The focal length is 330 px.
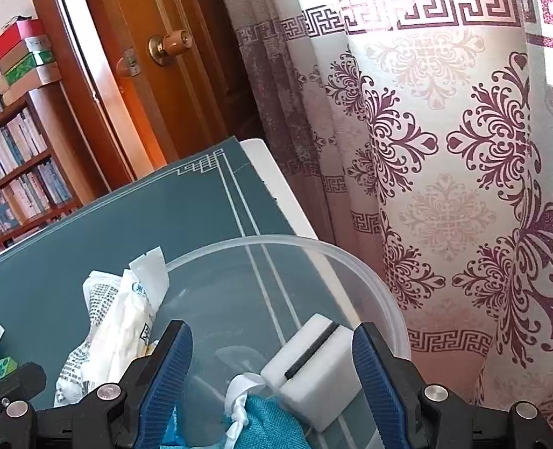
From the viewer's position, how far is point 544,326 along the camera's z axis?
0.337 feet

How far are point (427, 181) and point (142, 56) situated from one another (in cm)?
56.2

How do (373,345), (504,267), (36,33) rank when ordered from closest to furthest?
(373,345) < (504,267) < (36,33)

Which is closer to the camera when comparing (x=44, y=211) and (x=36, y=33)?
(x=36, y=33)

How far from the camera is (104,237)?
43.4 centimetres

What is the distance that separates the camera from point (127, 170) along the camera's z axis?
4.608 ft

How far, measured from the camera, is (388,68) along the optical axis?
0.752 feet

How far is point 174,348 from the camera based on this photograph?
0.098 metres

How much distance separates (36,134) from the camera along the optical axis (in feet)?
3.616

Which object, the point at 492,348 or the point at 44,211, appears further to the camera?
the point at 44,211

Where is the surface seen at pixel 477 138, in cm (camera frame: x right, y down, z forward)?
(16.5, -7.2, 22.9)

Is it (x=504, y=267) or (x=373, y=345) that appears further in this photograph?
(x=504, y=267)

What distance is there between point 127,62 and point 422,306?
65.2cm

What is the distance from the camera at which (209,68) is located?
0.778m

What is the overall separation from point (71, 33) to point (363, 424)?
1.596 metres

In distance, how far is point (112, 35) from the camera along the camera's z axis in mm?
1348

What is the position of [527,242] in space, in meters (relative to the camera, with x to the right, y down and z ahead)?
(0.103, 0.006, 0.106)

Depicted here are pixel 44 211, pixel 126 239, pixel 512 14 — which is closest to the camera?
pixel 512 14

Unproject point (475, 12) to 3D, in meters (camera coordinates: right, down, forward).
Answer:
(0.146, -0.157, 0.173)

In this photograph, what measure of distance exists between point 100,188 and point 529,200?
1559 mm

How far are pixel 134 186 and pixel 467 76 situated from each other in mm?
536

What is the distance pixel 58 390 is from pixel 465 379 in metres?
0.504

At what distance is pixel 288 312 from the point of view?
0.236m
